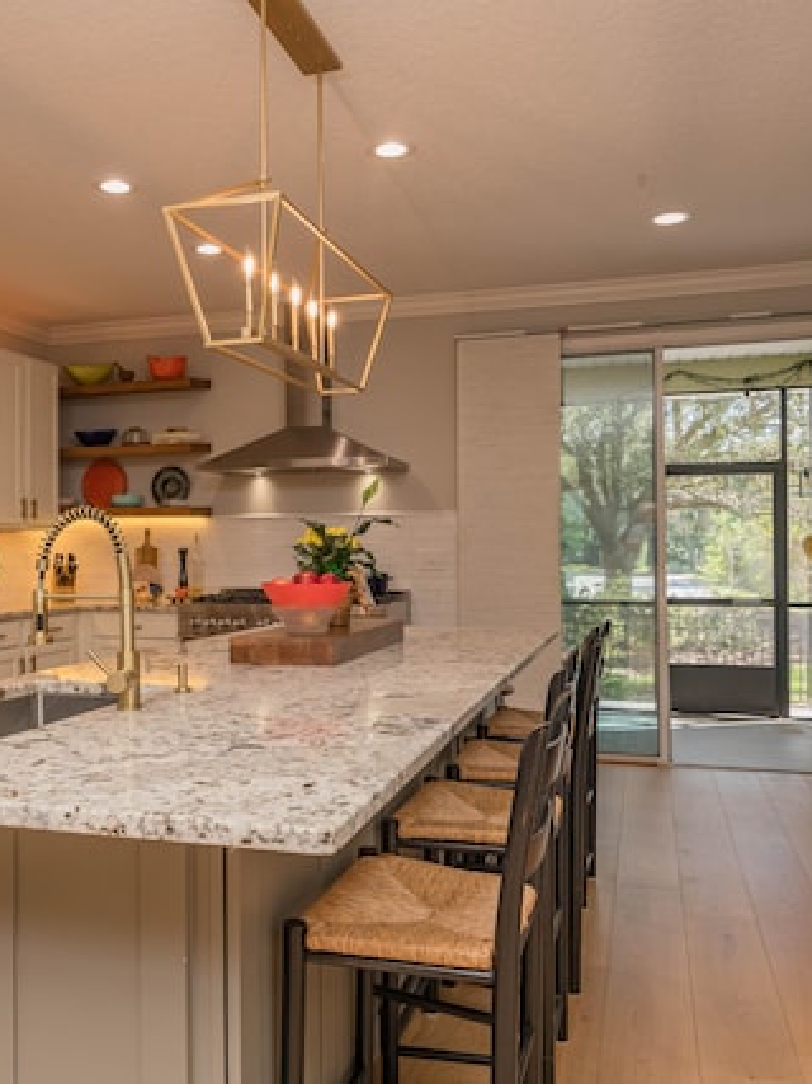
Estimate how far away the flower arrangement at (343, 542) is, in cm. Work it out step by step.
Edges: (298, 573), (387, 516)
Real span ≈ 30.5 cm
Apparent span = √((387 − 298)² + (573 − 516)²) = 106 px
Focal length ≈ 1010 px
Depth = focal length × real span / apparent span = 1010 × 30.5 / 106 = 290.6 cm
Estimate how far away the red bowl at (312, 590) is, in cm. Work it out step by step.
Edges: (262, 590), (351, 590)
Real span ≈ 24.8 cm
Apparent span = 351 − 262 = 89 px
Depth = focal length × real span / apparent span = 1010 × 24.8 / 89 = 281.4 cm
